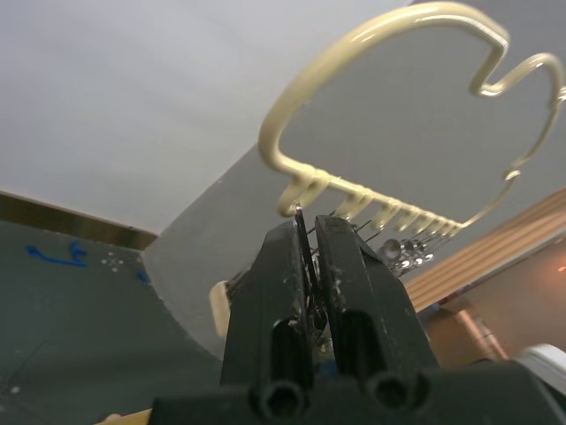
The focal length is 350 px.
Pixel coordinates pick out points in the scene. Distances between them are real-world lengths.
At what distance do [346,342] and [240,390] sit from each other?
0.067ft

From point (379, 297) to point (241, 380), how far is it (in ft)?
0.098

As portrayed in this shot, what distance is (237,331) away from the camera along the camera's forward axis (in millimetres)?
65

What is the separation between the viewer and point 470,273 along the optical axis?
480 mm

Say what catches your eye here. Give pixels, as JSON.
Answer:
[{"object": "clip hanger", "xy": [370, 35]}]

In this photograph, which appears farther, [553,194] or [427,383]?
[553,194]

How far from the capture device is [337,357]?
0.066m

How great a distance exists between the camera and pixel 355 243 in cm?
7.9

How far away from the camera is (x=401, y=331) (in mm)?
62

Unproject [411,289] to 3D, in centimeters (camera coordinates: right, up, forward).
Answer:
(19.1, -11.1, 51.9)

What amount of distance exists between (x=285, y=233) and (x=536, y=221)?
1.584ft

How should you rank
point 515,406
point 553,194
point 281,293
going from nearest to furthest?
1. point 515,406
2. point 281,293
3. point 553,194

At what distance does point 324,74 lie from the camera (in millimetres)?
83

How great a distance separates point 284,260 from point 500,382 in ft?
0.144

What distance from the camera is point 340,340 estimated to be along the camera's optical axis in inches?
2.54

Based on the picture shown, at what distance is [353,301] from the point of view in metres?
0.065

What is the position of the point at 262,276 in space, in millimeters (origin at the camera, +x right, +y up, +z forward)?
(-4, -13, 74)

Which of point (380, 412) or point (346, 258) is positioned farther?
point (346, 258)
